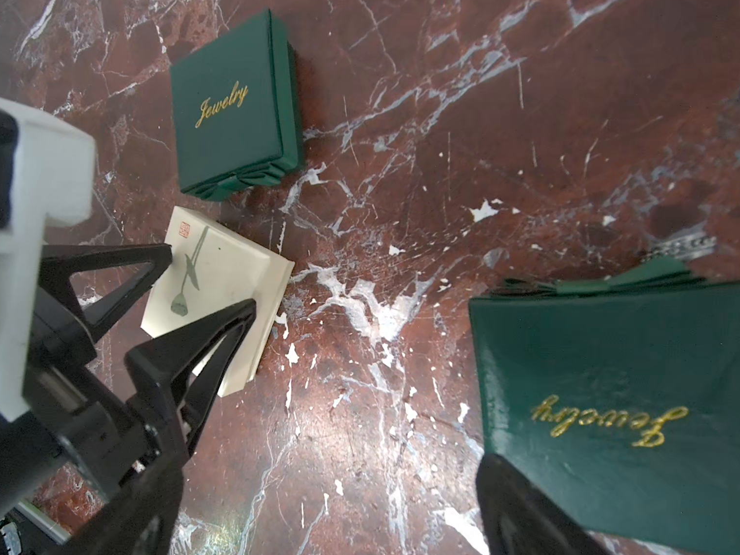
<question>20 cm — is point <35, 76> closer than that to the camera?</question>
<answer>No</answer>
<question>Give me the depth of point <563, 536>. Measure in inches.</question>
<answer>About 2.7 in</answer>
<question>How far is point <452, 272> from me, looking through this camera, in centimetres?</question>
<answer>About 18.8 cm</answer>
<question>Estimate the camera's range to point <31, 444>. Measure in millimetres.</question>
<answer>About 105 mm</answer>
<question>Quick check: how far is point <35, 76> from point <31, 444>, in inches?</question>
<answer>About 17.5 in</answer>
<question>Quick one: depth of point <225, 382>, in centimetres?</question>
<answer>About 20.0 cm</answer>
